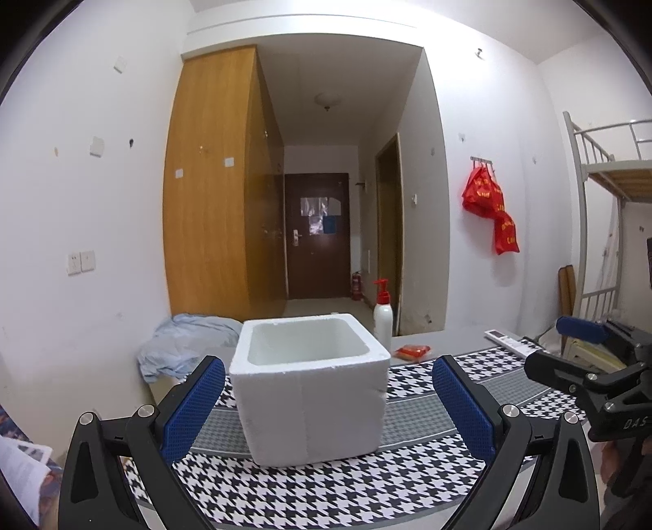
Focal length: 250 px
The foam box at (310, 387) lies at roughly 24.6cm from the camera.
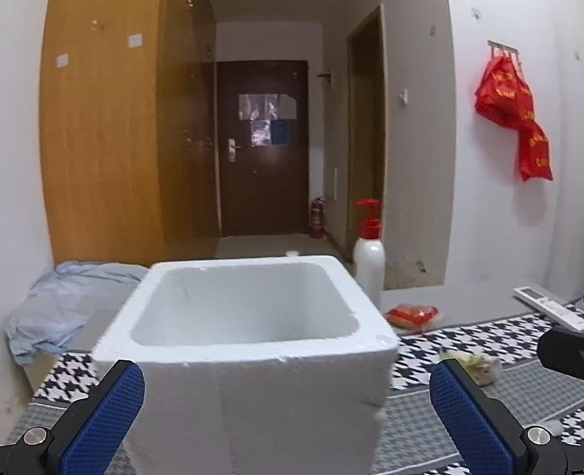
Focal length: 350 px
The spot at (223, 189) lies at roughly 385.9cm from the camera.
